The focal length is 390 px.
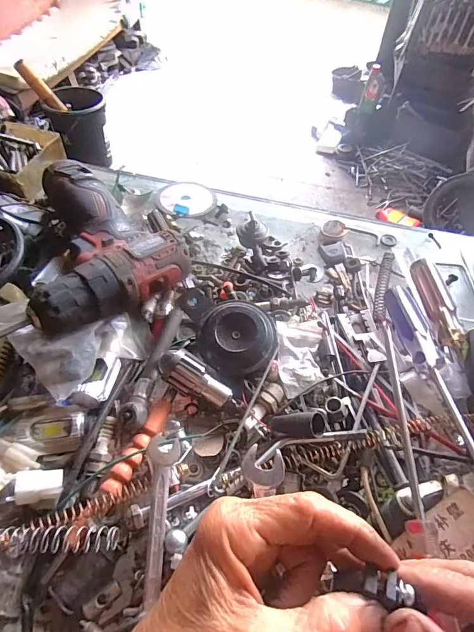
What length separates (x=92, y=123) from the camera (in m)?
2.009

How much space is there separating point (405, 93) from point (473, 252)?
7.676 feet

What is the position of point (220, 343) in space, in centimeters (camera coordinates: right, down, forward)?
(-1.4, 2.3, 32.3)

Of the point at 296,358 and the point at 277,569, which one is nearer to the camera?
the point at 277,569

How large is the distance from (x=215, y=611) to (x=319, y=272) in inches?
13.20

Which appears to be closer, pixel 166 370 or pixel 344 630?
pixel 344 630

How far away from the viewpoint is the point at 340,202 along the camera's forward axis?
7.092 feet

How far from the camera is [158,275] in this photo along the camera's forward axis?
340 millimetres

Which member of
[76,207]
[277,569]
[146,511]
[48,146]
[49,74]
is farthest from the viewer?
[49,74]

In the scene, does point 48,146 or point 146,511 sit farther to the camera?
point 48,146

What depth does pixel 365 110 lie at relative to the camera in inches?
91.74

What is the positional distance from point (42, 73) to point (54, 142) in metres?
2.195

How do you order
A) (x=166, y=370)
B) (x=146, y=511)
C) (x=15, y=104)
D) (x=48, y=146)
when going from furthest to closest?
(x=15, y=104)
(x=48, y=146)
(x=166, y=370)
(x=146, y=511)

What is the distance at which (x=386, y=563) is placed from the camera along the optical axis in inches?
6.72

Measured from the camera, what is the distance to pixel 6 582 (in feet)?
0.791

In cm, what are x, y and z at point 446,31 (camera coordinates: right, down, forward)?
(110.5, -150.3, 203.5)

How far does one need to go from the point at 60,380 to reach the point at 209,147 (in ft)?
7.929

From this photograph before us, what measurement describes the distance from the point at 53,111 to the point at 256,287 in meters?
2.094

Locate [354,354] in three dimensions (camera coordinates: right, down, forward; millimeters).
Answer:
(106, 35, 347)

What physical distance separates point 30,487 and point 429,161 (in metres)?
2.642

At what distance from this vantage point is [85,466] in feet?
0.919

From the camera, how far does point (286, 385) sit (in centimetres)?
32.5

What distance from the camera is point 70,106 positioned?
6.895ft
